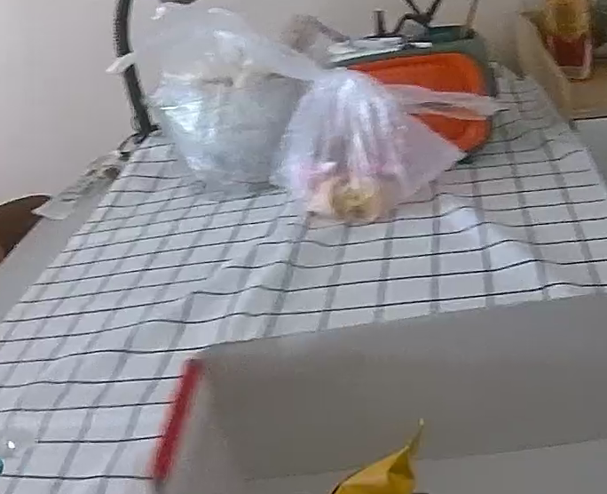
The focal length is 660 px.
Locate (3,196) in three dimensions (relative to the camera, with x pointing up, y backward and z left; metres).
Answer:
(0.129, -1.358, 0.660)

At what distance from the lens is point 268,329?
0.57 m

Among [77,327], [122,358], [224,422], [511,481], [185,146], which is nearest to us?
[511,481]

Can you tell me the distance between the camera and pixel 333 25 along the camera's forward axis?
1109 mm

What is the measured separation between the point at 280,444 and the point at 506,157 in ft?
1.66

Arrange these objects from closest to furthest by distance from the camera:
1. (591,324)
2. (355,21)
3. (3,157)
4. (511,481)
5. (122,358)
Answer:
(591,324) → (511,481) → (122,358) → (355,21) → (3,157)

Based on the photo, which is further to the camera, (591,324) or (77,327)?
(77,327)

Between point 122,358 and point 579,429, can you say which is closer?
point 579,429

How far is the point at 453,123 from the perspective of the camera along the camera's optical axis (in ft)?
2.36

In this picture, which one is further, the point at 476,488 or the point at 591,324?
the point at 476,488

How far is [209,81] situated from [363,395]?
1.829 ft

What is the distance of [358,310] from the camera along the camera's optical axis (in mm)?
569

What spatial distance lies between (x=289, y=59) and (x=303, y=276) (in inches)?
8.98

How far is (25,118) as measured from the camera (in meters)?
1.26

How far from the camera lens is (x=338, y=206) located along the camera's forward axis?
2.332 feet

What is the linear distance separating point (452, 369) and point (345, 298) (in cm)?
23.3

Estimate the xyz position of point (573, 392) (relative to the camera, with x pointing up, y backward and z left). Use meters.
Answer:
(-0.082, -0.359, -0.158)

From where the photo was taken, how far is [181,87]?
2.755ft

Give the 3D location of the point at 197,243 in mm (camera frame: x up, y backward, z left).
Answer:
(6, -767, 124)

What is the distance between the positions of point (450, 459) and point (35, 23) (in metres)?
1.14

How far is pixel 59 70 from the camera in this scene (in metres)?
1.21

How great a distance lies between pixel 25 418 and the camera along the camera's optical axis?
550mm

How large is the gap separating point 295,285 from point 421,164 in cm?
18.0
